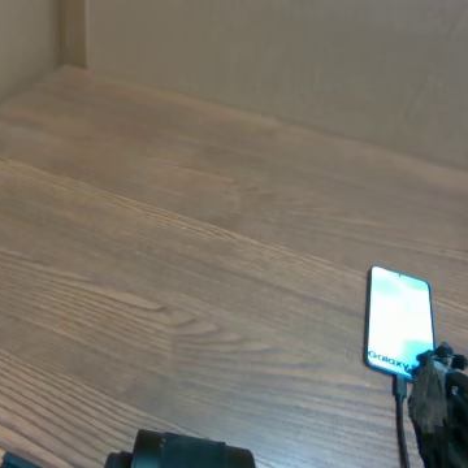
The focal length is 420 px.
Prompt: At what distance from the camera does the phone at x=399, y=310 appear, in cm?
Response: 51.3 cm

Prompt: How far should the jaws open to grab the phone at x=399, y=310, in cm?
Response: 8.0 cm

